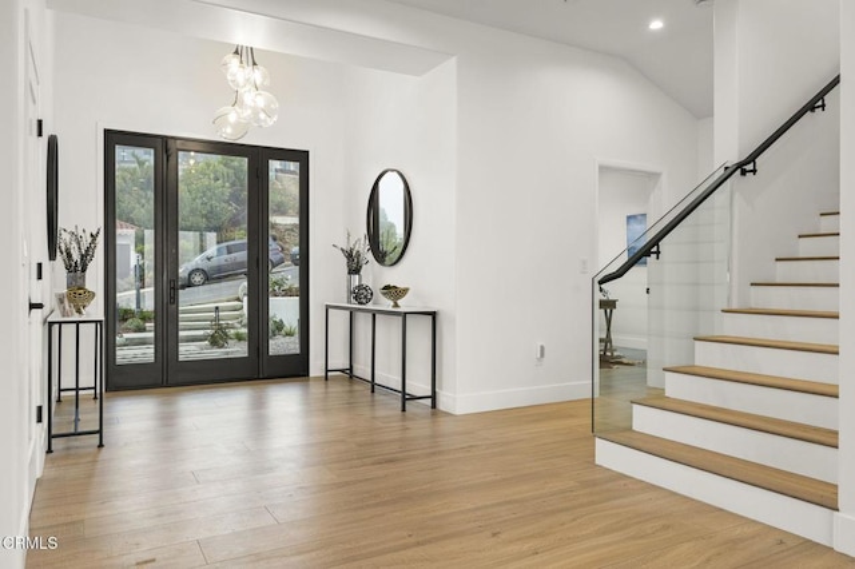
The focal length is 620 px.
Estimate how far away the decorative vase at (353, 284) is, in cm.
634.4
